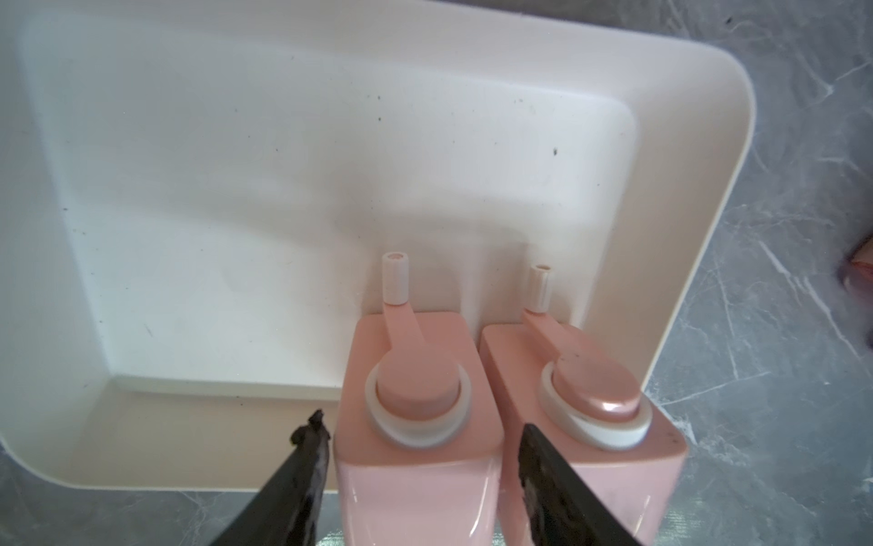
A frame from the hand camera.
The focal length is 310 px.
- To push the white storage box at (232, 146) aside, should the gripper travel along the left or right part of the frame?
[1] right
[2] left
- [2]
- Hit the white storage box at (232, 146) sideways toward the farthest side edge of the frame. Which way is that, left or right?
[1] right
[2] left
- [1]
